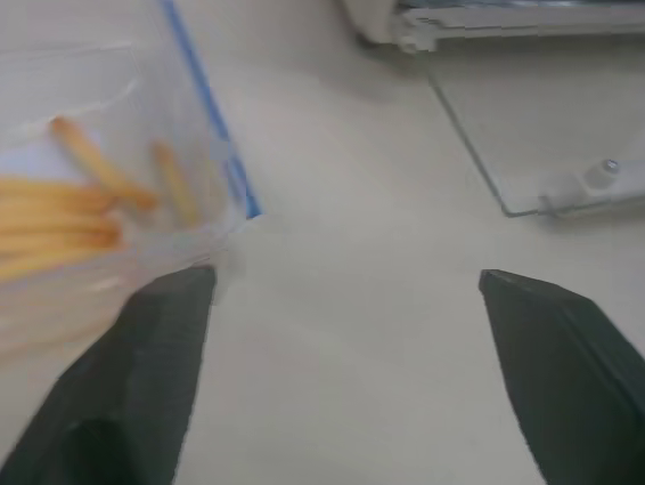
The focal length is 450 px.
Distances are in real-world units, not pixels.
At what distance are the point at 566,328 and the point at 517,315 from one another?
0.01 m

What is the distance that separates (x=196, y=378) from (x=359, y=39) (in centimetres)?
26.8

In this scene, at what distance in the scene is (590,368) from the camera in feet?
0.21

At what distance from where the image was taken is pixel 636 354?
0.207 ft

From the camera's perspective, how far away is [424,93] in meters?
0.28

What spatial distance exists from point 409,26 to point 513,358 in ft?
0.79

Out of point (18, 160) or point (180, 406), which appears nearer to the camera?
point (180, 406)

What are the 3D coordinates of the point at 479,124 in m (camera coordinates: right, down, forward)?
(0.092, -0.069, 0.265)

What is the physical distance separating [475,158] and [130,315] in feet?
0.73

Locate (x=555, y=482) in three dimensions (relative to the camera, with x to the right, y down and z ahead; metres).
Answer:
(0.036, 0.037, 0.069)

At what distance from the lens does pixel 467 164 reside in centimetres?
24.9

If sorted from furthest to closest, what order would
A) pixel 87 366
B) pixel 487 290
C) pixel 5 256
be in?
pixel 5 256, pixel 487 290, pixel 87 366

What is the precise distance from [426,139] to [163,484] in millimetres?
227

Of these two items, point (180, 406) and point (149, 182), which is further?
point (149, 182)

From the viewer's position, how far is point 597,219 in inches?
9.16

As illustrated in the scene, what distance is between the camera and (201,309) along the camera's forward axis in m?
0.09

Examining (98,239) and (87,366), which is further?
(98,239)

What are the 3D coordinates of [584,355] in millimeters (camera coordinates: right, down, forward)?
(38, 16, 65)

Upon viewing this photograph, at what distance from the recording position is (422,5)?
0.27 metres

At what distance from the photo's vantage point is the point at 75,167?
0.726 feet

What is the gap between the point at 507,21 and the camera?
269 mm

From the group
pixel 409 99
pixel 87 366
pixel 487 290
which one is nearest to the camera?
pixel 87 366
